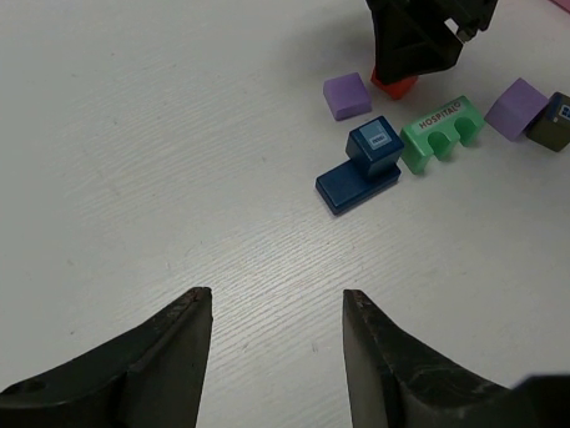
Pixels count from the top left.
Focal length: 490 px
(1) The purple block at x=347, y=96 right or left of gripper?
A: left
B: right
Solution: B
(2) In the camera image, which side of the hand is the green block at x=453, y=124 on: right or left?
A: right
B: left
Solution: A
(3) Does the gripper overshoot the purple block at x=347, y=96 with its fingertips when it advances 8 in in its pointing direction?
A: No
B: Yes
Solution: A
